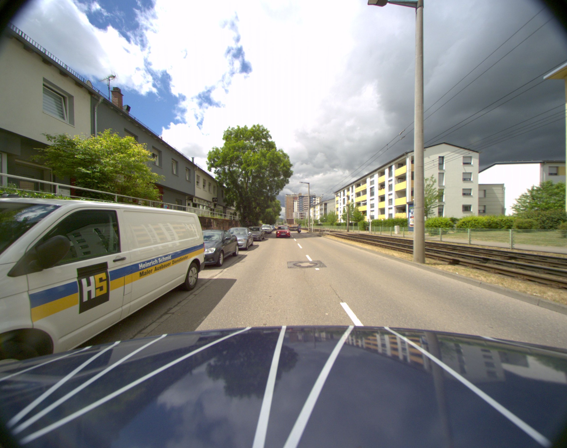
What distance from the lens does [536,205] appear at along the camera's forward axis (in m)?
24.8

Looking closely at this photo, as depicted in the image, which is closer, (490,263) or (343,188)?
(490,263)

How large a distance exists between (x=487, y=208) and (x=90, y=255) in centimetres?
5031

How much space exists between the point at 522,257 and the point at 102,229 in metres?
15.4

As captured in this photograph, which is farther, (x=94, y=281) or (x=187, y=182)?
(x=187, y=182)

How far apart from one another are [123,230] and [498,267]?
11732 millimetres

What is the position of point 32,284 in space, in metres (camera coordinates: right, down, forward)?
(-2.19, 0.50, 1.72)

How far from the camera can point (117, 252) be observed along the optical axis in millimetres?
2748

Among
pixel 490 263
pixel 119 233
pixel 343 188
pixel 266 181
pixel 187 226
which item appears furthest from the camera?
pixel 343 188

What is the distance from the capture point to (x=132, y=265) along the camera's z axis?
9.72 feet

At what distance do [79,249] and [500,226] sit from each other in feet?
98.8

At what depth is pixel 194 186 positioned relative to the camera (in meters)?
20.4

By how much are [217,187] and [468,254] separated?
2751 centimetres

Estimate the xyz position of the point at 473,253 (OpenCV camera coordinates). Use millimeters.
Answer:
(11146, 1593, 11719)

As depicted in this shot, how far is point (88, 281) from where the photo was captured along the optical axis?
7.45 ft

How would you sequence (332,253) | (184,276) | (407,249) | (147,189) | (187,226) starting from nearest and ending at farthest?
(184,276) < (187,226) < (147,189) < (332,253) < (407,249)

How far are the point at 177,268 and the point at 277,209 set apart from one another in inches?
2137

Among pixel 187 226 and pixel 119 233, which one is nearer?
pixel 119 233

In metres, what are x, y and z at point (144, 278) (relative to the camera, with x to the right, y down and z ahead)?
(-2.23, 0.82, 3.17)

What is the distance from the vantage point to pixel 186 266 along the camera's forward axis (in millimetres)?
4535

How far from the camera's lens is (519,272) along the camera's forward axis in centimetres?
699

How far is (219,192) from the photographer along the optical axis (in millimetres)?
29103

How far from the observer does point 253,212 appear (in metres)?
27.2
